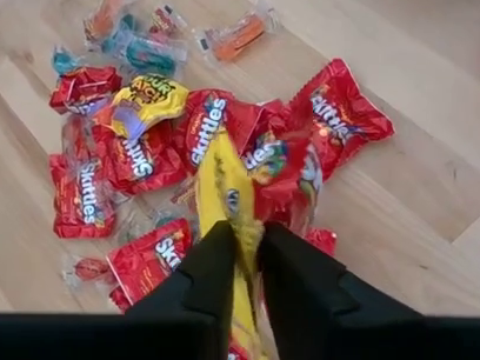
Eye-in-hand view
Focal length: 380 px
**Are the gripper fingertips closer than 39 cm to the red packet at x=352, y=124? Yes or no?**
yes

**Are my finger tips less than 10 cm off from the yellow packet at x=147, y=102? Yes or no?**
no

